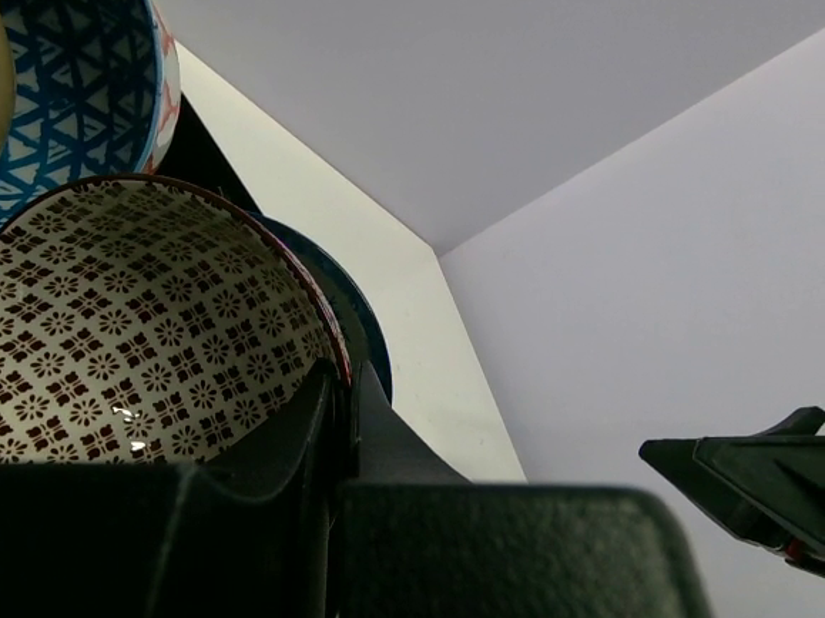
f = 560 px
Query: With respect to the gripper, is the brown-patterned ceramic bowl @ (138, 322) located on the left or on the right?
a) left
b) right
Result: a
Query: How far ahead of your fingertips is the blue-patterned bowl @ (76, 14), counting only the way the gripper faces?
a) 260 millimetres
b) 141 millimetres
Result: b
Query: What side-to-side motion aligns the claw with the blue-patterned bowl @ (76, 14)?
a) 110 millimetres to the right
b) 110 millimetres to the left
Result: b
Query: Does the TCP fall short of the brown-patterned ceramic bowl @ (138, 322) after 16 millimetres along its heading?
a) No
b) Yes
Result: b
